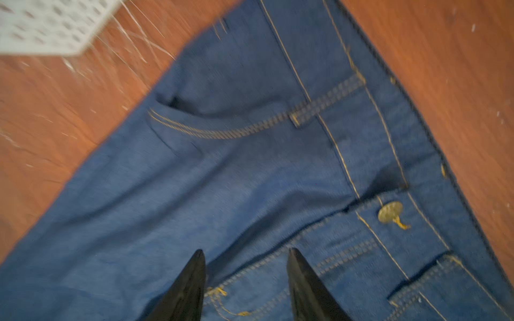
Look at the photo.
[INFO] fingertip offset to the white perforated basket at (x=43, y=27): Left: 156 mm, up: 109 mm, forward: 106 mm.
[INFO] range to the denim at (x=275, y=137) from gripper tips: 95 mm.
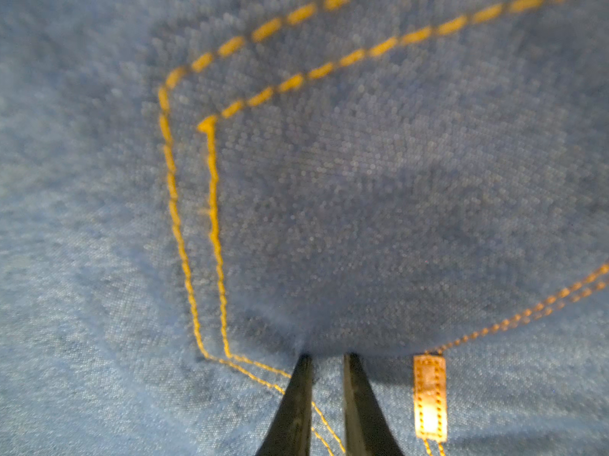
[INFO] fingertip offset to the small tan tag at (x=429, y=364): Right: 35 mm, up: 8 mm, back: 4 mm.
